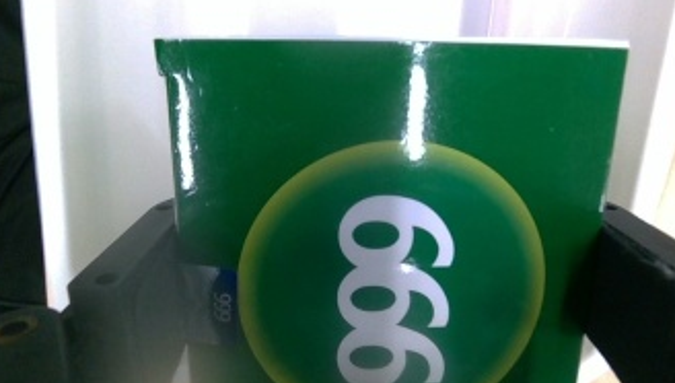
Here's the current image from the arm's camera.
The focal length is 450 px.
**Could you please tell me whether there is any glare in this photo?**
Yes, bright streaks of light reflect off the glossy surface near the top.

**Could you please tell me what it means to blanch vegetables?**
Briefly boiling them, then cooling them quickly

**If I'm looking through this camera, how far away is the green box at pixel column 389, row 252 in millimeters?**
76 mm

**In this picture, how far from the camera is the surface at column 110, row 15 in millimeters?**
238 mm

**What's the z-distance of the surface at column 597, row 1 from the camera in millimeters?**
239 mm

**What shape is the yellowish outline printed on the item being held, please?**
A circle or ring

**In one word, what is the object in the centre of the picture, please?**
Box

